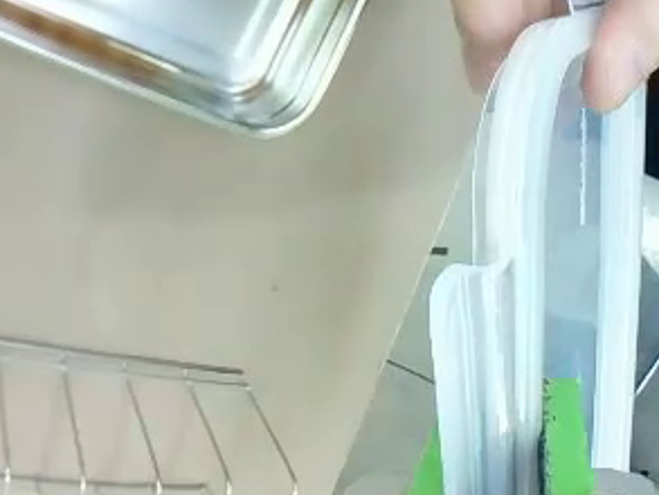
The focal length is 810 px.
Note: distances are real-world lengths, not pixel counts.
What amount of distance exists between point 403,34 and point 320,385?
0.735 ft

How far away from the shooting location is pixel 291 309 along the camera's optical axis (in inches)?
19.21

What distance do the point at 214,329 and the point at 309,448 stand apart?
118 millimetres

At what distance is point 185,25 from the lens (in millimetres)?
399

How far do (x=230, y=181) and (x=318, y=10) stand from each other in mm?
103

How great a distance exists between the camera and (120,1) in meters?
0.38

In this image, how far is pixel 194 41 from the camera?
404mm

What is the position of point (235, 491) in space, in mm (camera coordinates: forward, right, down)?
(520, -64, 160)

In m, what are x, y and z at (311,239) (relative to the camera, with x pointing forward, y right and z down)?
(0.476, -0.011, -0.004)

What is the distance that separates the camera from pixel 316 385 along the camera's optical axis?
51.7 centimetres

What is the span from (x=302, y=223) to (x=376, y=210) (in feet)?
0.16

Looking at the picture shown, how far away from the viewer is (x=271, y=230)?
1.518 ft

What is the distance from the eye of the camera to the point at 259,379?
0.50 meters

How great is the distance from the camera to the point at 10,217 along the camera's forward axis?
0.40 meters

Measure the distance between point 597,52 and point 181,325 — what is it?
347mm

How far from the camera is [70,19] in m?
0.37

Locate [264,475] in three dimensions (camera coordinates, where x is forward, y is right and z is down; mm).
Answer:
(526, -45, 150)
